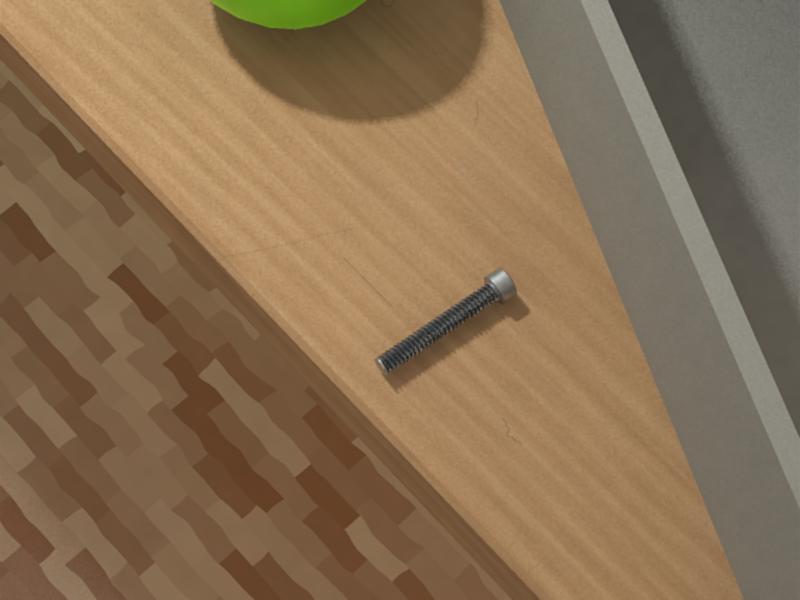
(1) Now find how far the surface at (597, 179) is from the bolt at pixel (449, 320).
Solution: They're about 5.6cm apart.
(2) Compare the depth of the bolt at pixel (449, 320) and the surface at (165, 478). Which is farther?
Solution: The surface at (165, 478), it's more distant.
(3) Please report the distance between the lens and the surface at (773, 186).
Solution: The depth is 49.9cm.
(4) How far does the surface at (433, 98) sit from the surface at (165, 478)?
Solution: Somewhere around 73.3cm.
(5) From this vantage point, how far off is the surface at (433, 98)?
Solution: Depth: 51.5cm.
